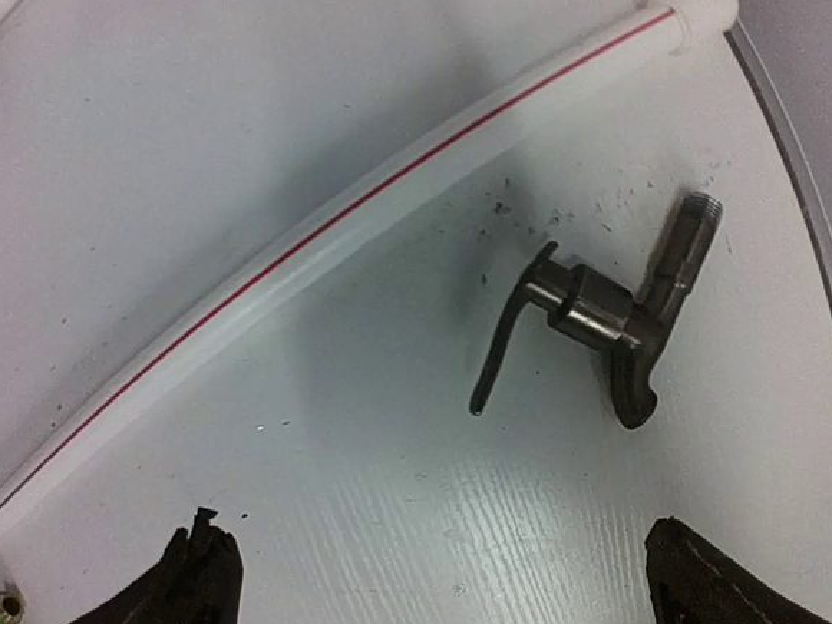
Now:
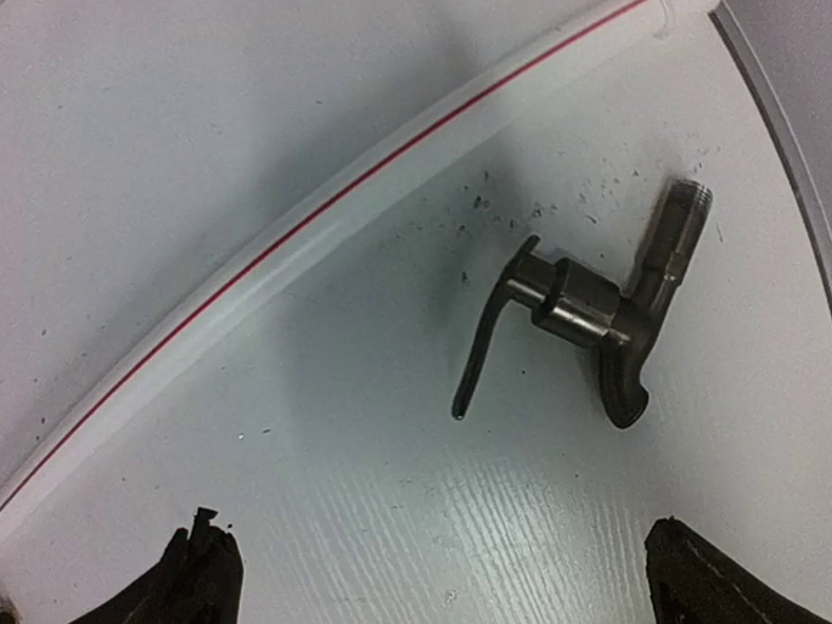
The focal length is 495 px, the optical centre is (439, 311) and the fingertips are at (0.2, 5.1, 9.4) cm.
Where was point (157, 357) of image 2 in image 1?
[182, 348]
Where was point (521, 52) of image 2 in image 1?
[539, 68]
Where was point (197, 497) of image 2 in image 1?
[213, 486]
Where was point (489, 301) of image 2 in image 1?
[508, 303]
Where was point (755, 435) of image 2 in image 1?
[757, 440]
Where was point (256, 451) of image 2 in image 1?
[274, 442]
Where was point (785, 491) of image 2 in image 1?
[785, 495]
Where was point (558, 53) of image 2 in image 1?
[576, 70]
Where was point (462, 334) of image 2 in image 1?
[481, 334]
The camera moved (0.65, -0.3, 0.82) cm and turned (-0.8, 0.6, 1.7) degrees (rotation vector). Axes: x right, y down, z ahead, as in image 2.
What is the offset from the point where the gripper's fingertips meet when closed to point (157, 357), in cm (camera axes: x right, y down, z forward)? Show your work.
In image 1: (182, 348)
Lens distortion: too large to triangulate
Estimated depth ~ 20.1 cm
Right of the camera ~ -13.0 cm
Down from the camera ~ 2.1 cm
From the fingertips = (right, down, depth) - fingertips = (-13.0, 2.1, 20.1) - (0.2, 5.1, 9.4) = (-13.2, -3.0, 10.7) cm
Would closing now pinch that exact spot? no
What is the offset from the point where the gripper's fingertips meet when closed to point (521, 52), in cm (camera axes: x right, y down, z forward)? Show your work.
In image 1: (539, 68)
Lens distortion: too large to triangulate
Estimated depth ~ 19.3 cm
Right of the camera ~ 3.5 cm
Down from the camera ~ -11.2 cm
From the fingertips = (right, down, depth) - fingertips = (3.5, -11.2, 19.3) - (0.2, 5.1, 9.4) = (3.3, -16.3, 9.9) cm
Would closing now pinch that exact spot? no
